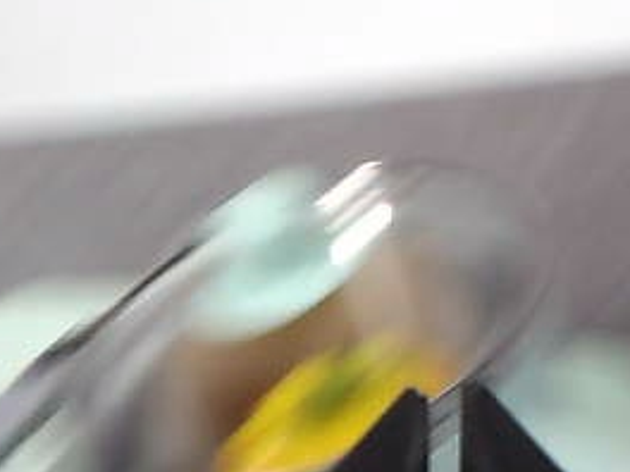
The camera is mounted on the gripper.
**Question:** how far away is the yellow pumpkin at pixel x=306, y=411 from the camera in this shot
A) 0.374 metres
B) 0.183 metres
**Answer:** A)

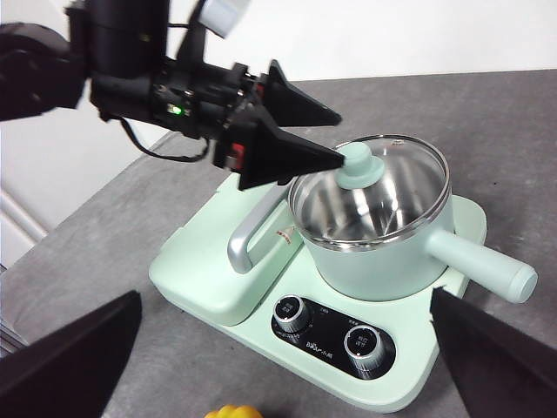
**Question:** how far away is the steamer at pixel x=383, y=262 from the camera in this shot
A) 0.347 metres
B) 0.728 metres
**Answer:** A)

